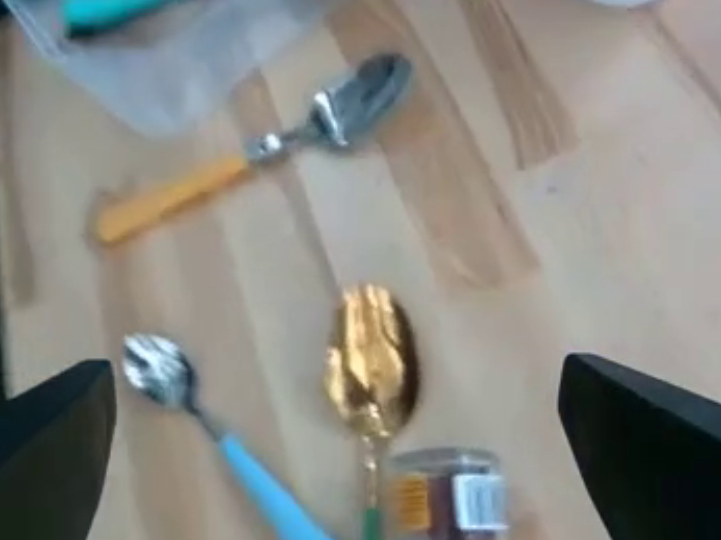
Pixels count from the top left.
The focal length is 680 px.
Slicing the image top to bottom at a point between the spice jar located at (x=449, y=484) and the blue-handled spoon located at (x=161, y=376), would the spice jar located at (x=449, y=484) be in the right or left half?
A. left
B. right
Answer: B.
If a person described the blue-handled spoon located at (x=161, y=376) as being to the left of the spice jar located at (x=449, y=484) here, did they make an error?
A. yes
B. no
Answer: B.
